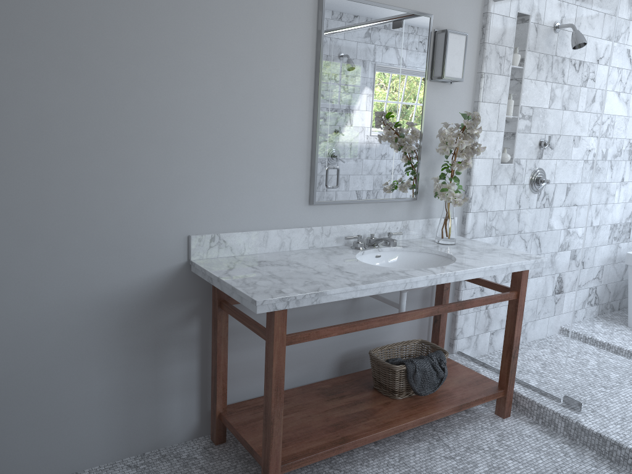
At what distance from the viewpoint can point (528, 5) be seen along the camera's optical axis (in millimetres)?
6423

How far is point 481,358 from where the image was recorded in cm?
565

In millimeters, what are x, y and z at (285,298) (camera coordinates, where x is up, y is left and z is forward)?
(-218, 108, 1940)

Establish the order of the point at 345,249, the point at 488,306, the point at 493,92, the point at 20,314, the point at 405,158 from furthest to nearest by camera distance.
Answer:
the point at 493,92, the point at 488,306, the point at 405,158, the point at 345,249, the point at 20,314

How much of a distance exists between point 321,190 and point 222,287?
31.5 inches

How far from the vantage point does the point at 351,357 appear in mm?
3033

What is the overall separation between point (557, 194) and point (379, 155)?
3515 millimetres

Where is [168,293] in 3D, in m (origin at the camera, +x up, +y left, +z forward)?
(-0.24, 0.64, 2.37)

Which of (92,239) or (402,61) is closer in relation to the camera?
(92,239)

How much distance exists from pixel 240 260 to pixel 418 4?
1617mm

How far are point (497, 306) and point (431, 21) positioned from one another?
3.52 metres

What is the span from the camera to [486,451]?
2597mm

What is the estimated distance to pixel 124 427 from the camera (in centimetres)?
238

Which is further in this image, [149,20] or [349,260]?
[349,260]

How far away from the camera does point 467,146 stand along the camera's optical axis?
281 cm

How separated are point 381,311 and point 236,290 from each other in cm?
129

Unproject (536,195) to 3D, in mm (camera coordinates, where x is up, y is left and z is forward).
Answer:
(430, -2270, 5648)

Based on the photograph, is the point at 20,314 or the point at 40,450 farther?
the point at 40,450

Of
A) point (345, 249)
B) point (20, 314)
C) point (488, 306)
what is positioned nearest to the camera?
point (20, 314)

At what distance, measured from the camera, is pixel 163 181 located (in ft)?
7.44

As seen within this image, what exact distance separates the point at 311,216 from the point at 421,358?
0.89 metres

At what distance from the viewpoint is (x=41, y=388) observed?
215 cm

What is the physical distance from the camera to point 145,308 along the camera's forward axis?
233 centimetres
